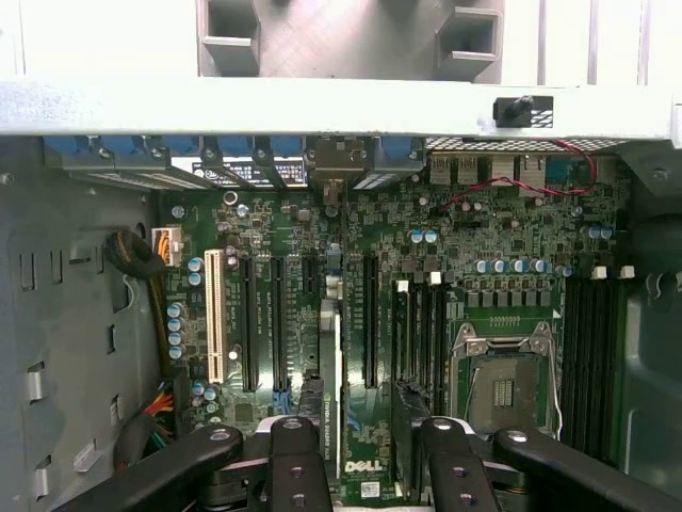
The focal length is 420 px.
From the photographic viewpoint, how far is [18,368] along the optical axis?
0.492 feet

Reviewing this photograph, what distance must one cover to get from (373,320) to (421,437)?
18.2 cm

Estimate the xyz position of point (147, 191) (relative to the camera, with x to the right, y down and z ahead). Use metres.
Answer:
(-0.119, -0.043, 0.257)

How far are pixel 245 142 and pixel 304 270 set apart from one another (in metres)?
0.13

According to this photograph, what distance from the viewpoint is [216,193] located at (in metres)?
0.27

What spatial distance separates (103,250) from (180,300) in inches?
2.89

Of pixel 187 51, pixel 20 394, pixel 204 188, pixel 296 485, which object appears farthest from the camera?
pixel 187 51

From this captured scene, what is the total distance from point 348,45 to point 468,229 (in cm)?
15.1

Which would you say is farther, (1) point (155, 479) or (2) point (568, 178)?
(2) point (568, 178)

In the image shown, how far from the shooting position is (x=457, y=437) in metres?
0.10

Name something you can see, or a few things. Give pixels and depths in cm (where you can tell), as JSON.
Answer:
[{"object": "card", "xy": [330, 368]}, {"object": "empty processor socket", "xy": [501, 384], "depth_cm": 29.6}]

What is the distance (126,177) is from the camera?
19.1 cm

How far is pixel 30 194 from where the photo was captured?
15.7 centimetres

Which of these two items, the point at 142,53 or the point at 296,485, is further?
the point at 142,53

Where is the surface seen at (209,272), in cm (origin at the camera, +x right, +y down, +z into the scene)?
(-8.3, 0.7, 26.5)

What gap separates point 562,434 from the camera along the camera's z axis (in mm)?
300

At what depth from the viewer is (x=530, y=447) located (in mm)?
95

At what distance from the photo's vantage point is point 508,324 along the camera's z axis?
0.964ft
